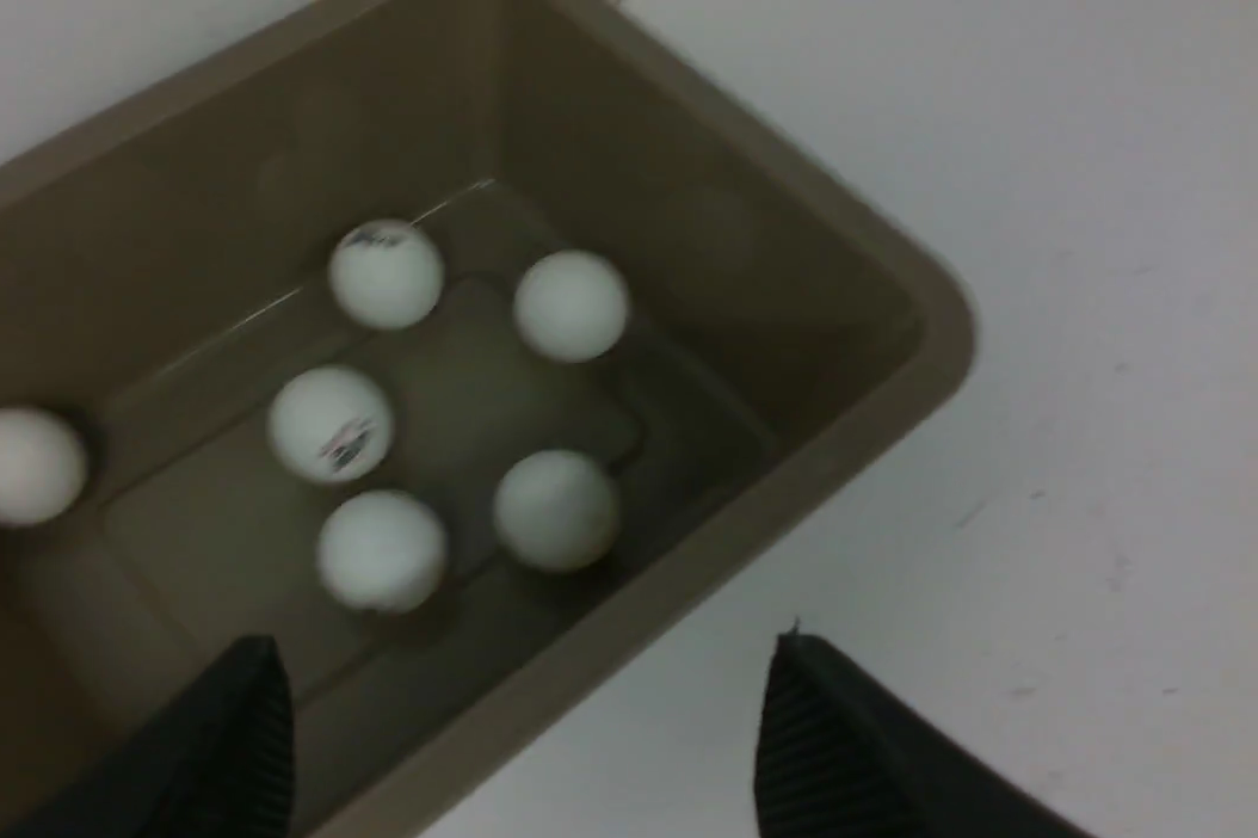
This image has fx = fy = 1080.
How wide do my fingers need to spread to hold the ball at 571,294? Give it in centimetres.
3.8 cm.

